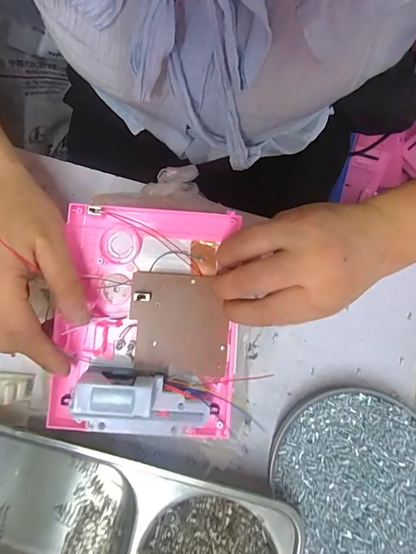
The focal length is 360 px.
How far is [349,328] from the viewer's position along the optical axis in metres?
0.340

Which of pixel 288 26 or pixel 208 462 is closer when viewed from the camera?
pixel 288 26

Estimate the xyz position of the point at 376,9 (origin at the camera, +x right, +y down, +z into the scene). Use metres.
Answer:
(0.101, -0.162, 0.196)

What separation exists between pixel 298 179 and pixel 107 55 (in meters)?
0.345

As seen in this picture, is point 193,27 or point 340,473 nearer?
point 193,27

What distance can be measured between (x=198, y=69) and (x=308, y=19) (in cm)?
7.8

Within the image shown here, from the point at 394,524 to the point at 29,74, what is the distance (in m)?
0.917

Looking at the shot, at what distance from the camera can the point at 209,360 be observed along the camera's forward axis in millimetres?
283

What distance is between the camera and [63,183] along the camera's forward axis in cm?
33.0

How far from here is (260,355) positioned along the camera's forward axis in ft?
1.101

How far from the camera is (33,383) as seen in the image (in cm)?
32.3

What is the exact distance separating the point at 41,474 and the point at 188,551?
0.424 ft

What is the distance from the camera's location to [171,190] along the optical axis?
0.313 m

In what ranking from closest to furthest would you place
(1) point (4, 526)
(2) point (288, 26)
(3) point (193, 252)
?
(2) point (288, 26), (3) point (193, 252), (1) point (4, 526)

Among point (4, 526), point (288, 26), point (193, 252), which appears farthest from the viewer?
point (4, 526)

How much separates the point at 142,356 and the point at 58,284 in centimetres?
8.2

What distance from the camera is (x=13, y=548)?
311 millimetres

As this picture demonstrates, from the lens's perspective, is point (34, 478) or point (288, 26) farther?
point (34, 478)

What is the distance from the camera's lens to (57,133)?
891 millimetres

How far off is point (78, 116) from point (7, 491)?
37.7 centimetres

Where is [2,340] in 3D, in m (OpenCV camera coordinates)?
(-0.138, 0.040, 0.245)

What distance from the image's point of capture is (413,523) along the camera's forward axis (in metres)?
0.310

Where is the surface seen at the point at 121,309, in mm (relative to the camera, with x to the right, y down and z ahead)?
(-67, 21, 280)
